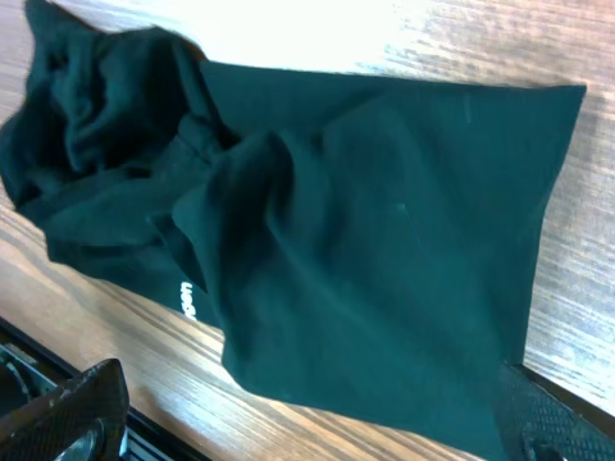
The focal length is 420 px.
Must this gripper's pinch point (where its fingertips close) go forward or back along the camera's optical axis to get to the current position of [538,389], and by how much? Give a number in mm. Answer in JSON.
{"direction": "back", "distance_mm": 18}

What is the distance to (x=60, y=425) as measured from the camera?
0.071m

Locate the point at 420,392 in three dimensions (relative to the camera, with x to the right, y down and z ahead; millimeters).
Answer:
(59, 84, 214)

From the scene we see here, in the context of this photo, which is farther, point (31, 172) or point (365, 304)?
point (31, 172)

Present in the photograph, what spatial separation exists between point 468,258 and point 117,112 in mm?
210

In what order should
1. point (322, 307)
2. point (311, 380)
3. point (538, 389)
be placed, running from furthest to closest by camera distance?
1. point (311, 380)
2. point (322, 307)
3. point (538, 389)

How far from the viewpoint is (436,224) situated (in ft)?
0.600

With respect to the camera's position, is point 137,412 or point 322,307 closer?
point 322,307

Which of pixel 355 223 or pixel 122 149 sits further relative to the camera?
pixel 122 149

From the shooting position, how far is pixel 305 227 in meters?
0.197

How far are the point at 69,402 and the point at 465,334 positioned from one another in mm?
163

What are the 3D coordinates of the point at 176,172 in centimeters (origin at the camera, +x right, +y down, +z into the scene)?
(-7.6, -3.4, 24.5)

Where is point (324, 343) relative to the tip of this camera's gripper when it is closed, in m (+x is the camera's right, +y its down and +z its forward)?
(0.007, 0.027, 0.131)

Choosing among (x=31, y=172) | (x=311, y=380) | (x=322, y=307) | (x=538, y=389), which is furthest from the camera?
(x=31, y=172)

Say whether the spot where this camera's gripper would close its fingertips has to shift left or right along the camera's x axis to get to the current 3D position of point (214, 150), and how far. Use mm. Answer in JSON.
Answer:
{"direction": "left", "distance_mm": 55}

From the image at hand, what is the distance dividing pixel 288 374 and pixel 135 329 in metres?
0.191

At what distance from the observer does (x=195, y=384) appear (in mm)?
355

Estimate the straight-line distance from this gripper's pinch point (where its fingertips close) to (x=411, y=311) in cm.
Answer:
10.9

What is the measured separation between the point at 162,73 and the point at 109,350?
27.6 centimetres

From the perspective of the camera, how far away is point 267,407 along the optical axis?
1.054 ft

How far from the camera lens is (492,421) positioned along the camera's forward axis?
206mm

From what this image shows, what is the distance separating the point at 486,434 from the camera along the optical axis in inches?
8.38

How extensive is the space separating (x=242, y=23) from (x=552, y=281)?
221mm

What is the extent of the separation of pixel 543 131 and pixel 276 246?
0.129m

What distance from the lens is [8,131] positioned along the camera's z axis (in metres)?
0.296

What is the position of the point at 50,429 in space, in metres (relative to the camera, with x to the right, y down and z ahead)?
(-0.042, 0.032, 0.068)

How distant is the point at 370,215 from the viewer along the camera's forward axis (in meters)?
0.190
